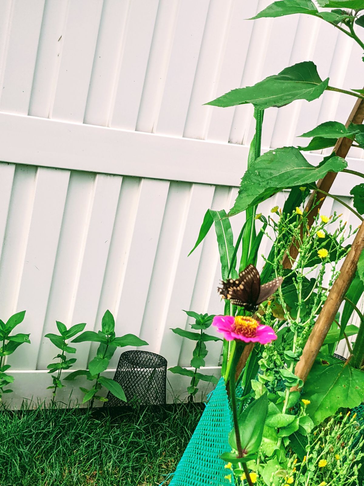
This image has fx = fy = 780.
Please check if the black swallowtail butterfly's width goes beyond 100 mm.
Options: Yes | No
No
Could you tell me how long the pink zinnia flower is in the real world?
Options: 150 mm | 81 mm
81 mm
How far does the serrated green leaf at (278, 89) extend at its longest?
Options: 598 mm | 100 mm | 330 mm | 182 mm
182 mm
